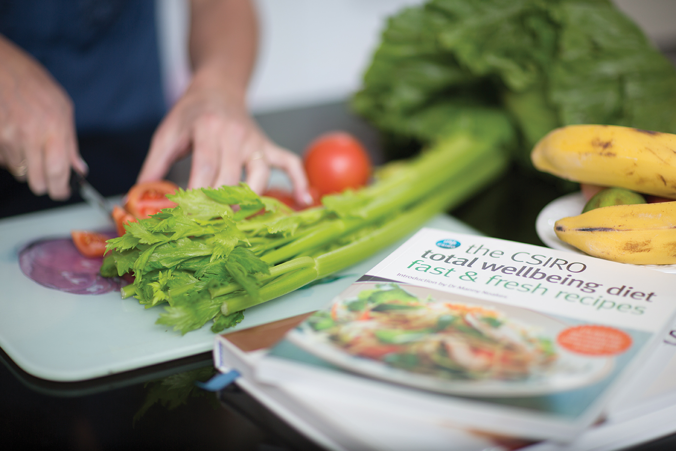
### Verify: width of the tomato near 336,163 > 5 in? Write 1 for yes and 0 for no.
0

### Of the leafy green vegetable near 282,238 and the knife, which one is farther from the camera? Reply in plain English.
The knife is farther.

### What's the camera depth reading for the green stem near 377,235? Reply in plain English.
Looks like 23.5 in.

